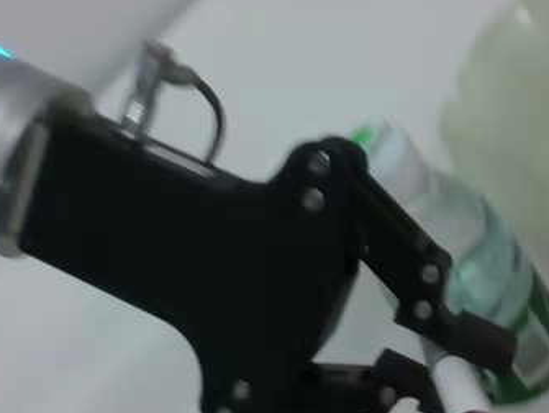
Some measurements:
Let me know whether the spot at pixel (523, 208) is farther from the camera than 10 inches. Return a boolean. -> True
Which is the far one, the spot at pixel (266, 315) or the spot at pixel (484, 95)? -> The spot at pixel (484, 95), by depth.
distance camera the spot at pixel (112, 112)
Give it in inches. -> It's about 33.0 inches away.
Find the depth of the spot at pixel (28, 195). Give it in inches. -> The camera is 10.5 inches from the spot at pixel (28, 195).
What's the z-distance of the spot at pixel (267, 300) from the camera, in inches? -> Around 10.4 inches.
Quick one: depth of the spot at pixel (426, 249), in inches? -> The camera is 10.7 inches from the spot at pixel (426, 249).
